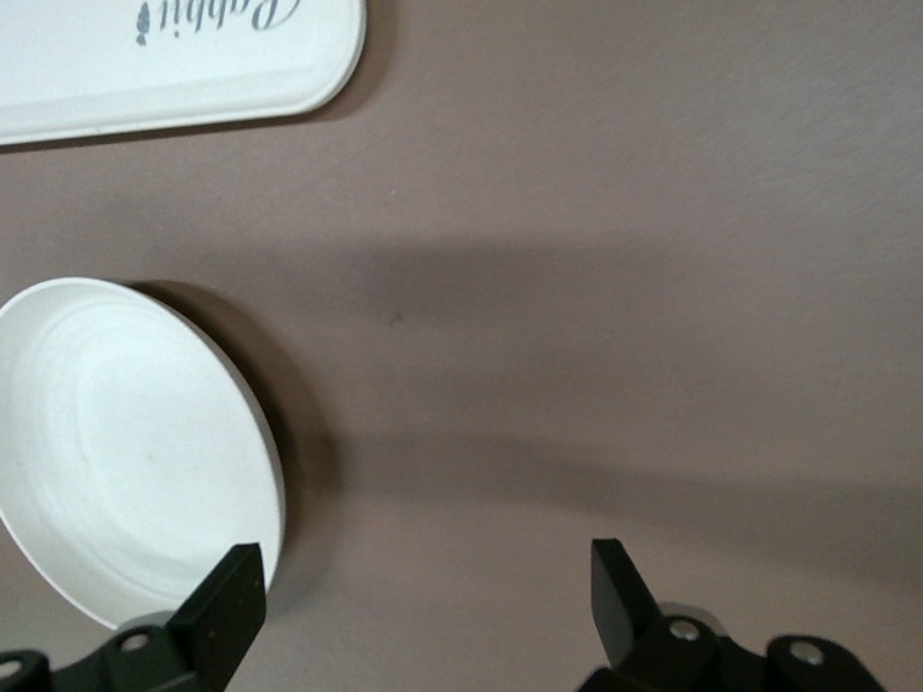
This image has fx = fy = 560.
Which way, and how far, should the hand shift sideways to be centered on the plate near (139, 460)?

Left 16.8 centimeters.

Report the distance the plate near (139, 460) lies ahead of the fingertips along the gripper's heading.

14.2 centimeters.

